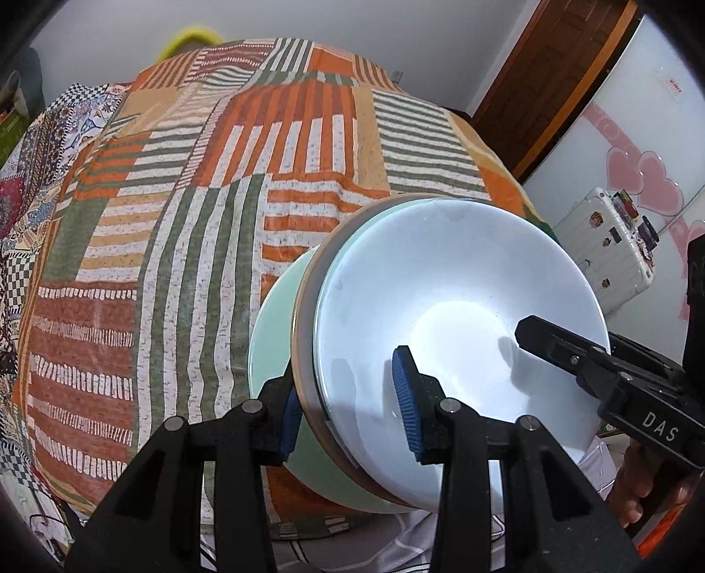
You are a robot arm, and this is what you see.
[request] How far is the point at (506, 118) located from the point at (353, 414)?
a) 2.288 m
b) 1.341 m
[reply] a) 2.288 m
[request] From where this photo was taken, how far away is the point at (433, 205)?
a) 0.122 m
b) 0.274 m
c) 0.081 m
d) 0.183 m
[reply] a) 0.122 m
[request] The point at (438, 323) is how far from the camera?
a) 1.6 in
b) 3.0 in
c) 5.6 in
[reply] c) 5.6 in
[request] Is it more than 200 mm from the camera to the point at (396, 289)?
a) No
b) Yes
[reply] a) No
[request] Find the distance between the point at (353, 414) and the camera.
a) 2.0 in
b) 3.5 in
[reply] b) 3.5 in
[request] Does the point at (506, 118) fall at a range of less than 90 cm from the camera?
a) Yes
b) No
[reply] b) No
